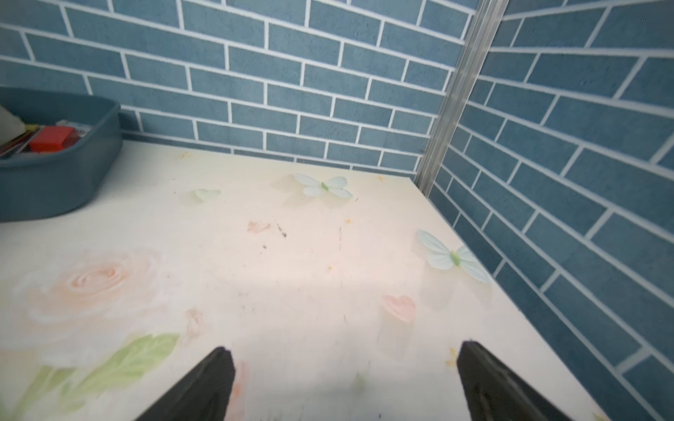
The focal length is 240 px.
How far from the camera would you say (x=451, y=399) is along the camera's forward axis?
18.7cm

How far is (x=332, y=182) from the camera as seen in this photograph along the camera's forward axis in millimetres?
453

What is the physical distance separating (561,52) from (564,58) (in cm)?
1.2

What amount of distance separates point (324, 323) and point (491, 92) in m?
0.461

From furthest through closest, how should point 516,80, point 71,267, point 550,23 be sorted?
point 516,80, point 550,23, point 71,267

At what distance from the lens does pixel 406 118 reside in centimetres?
50.4

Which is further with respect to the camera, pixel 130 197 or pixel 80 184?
pixel 130 197

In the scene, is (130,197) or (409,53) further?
(409,53)

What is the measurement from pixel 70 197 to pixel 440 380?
15.99 inches

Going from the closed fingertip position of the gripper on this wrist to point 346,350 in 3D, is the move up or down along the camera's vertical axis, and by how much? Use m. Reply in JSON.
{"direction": "down", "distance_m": 0.054}

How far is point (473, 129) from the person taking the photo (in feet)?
1.502

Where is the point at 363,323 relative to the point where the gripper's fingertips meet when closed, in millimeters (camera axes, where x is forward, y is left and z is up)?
(130, -21, -43)

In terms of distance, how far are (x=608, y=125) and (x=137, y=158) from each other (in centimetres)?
63.7

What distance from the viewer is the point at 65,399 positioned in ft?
0.465

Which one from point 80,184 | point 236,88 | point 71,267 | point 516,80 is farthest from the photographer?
point 236,88

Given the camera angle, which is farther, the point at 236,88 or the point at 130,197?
the point at 236,88

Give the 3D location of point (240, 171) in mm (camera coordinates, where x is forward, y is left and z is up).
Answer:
(419, 176, 78)

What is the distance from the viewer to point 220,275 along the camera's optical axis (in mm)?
236

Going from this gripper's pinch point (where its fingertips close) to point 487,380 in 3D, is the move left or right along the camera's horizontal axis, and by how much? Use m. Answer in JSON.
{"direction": "right", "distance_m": 0.046}

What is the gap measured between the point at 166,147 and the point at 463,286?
1.744ft

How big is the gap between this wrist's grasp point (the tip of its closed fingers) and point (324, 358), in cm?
11.3

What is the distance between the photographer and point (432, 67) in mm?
460

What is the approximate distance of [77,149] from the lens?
0.804 ft

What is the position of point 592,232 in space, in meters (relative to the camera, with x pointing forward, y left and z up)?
(0.266, -0.285, -0.015)

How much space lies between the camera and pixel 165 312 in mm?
195

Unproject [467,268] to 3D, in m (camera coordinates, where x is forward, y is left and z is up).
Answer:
(0.327, -0.175, -0.065)

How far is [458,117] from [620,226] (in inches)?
12.64
